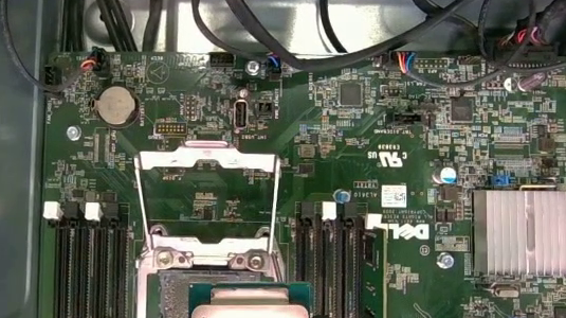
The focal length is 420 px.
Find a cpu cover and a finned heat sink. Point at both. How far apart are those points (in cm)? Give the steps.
Cpu cover: at (169, 159), depth ≈ 21.9 cm
Finned heat sink: at (518, 233), depth ≈ 20.6 cm
Gap in the image plane ≈ 17.8 cm
Depth gap = 21.9 − 20.6 = 1.3 cm
Total distance = √(gap in the image plane² + depth gap²) = √(17.8² + 1.3²) = 17.8 cm
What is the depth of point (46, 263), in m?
0.218
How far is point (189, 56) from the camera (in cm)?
22.4
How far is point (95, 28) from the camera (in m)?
0.243
